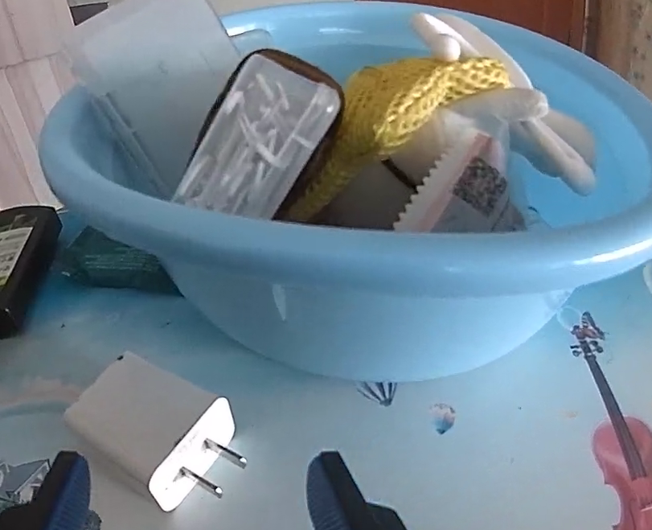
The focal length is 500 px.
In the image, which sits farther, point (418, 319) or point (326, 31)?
point (326, 31)

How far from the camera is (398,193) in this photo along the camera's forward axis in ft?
0.49

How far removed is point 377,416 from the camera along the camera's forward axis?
17.0 cm

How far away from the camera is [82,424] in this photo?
0.451ft

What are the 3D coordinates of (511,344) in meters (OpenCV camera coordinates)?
(0.069, 0.026, 0.171)

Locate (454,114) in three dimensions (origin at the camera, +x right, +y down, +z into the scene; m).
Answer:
(0.039, -0.043, 0.136)

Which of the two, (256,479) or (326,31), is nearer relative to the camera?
(256,479)

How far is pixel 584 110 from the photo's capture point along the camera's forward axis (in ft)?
0.67

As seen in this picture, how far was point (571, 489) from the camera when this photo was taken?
0.15 metres

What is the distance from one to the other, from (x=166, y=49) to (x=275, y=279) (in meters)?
0.12

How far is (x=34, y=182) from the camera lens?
951 millimetres

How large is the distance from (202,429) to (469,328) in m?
0.09

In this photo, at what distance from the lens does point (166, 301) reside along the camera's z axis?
214 millimetres

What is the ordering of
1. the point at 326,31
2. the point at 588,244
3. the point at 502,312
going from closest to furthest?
the point at 588,244 < the point at 502,312 < the point at 326,31

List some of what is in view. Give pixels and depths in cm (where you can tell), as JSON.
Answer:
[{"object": "white plug charger", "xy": [153, 428], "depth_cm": 13.6}, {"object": "blue basin", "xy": [365, 304]}, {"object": "picture-printed table", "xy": [485, 457], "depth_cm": 15.7}]

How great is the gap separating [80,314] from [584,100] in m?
0.26

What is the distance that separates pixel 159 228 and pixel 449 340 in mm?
90

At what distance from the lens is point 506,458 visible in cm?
15.7
